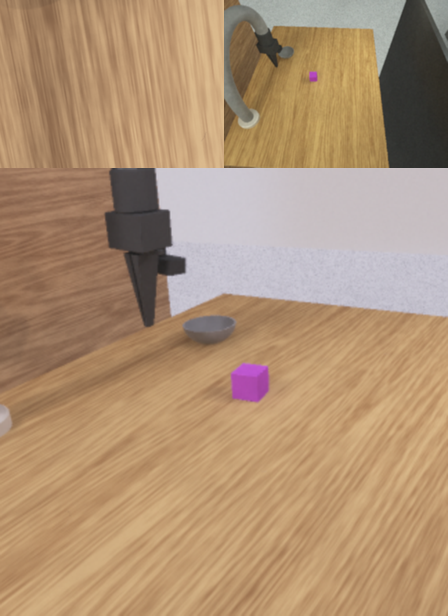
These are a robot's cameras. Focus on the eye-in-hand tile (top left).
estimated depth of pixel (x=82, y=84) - 0.140 m
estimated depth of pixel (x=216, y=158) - 0.144 m
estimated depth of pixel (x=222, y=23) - 0.138 m
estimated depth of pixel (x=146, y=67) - 0.140 m
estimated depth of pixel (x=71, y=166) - 0.144 m
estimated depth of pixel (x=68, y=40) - 0.138 m
